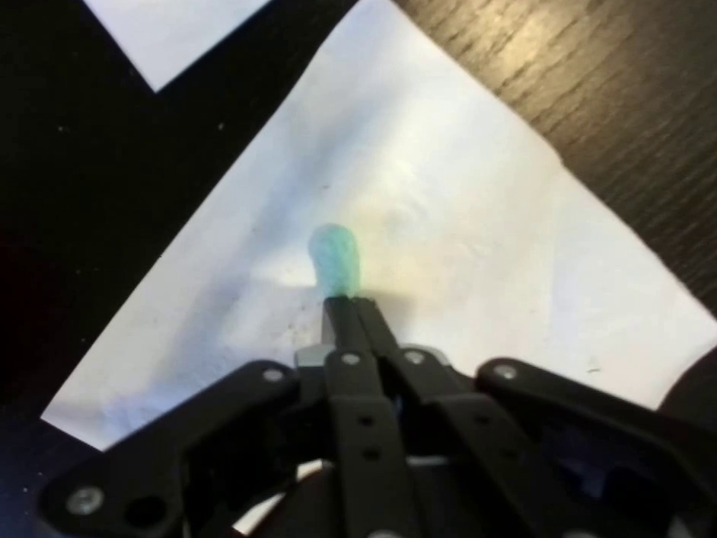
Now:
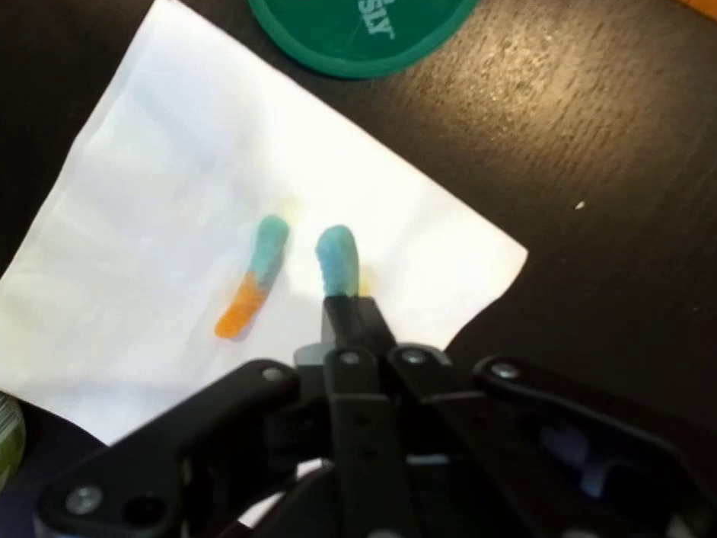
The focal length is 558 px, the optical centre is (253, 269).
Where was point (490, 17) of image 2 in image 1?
out of view
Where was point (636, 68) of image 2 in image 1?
out of view
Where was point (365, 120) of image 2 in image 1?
out of view
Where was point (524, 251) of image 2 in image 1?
out of view
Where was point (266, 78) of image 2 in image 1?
out of view
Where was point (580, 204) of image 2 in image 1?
out of view
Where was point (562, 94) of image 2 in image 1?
out of view
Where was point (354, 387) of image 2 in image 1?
on the gripper
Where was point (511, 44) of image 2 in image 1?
out of view
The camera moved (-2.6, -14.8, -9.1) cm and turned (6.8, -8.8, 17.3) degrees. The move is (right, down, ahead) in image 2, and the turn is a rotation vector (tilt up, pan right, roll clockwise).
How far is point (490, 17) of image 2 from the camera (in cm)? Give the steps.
In image 1: out of view, so can't triangulate
Depth ≈ 19.8 cm
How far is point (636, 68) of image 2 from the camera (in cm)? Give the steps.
In image 1: out of view, so can't triangulate
Depth ≈ 20.0 cm
